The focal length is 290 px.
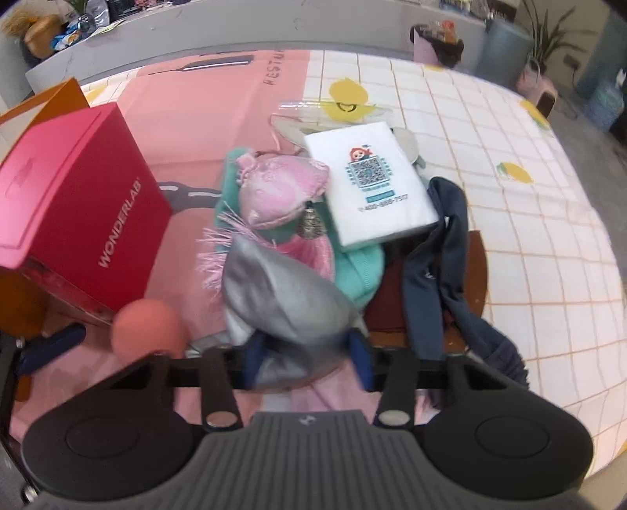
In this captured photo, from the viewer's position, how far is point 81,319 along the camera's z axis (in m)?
0.186

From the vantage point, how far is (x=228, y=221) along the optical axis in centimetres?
19.1

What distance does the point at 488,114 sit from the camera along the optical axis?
11.93 inches

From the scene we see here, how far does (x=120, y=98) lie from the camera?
319mm

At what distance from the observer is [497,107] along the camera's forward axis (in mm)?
314

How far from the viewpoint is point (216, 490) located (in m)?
0.039

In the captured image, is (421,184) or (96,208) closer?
(96,208)

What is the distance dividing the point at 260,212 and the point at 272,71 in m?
0.266

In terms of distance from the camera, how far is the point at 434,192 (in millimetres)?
173

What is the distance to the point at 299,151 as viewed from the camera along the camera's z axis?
0.254 metres

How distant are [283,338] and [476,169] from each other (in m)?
0.256

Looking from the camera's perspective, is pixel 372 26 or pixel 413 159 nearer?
pixel 413 159

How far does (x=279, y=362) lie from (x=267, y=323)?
0.072ft

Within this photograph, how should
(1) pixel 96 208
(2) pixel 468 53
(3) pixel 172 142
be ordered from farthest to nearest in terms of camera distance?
1. (2) pixel 468 53
2. (3) pixel 172 142
3. (1) pixel 96 208

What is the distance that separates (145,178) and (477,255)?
0.254 metres

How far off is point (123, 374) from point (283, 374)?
0.260ft

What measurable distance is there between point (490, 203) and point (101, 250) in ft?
1.026

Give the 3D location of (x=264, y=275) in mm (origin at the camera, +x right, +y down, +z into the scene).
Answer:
(-20, 5, 134)

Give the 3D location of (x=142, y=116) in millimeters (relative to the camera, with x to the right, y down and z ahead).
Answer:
(-210, -185, 292)

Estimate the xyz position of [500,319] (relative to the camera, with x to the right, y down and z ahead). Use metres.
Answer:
(0.147, 0.042, 0.189)

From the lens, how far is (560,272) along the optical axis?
0.203m

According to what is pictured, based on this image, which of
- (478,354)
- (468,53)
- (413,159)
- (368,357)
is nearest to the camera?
(368,357)

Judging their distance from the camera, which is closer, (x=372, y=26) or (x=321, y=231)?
(x=321, y=231)
